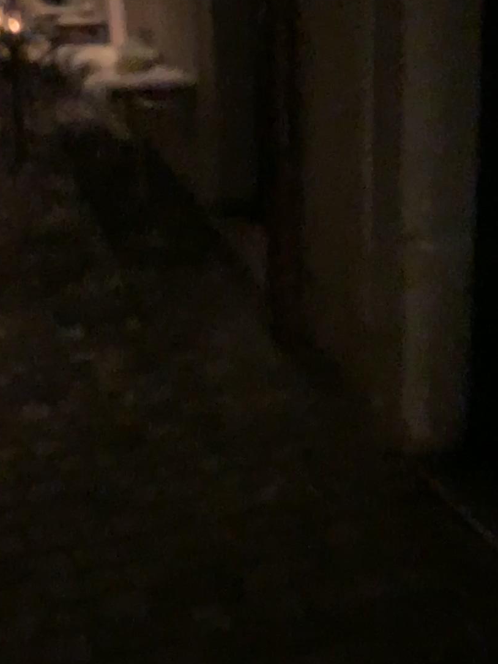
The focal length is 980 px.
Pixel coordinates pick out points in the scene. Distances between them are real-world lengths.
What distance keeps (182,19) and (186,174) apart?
28.6 inches

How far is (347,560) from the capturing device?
6.90 feet

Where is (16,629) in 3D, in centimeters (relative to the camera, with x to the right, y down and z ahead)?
(-45, 58, 191)

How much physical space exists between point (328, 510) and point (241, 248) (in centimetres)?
182

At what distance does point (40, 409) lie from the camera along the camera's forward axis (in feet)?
9.15

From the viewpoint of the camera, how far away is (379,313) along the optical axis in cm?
250

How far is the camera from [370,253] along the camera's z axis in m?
2.46

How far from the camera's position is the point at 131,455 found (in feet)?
8.36

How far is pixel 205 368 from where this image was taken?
3.02 metres

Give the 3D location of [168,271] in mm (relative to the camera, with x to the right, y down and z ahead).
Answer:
(-313, -235, 3821)

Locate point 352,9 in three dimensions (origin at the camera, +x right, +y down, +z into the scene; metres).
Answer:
(0.27, -0.85, 2.61)

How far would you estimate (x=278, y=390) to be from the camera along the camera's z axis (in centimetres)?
287

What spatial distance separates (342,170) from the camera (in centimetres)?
276

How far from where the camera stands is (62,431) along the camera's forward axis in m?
2.67
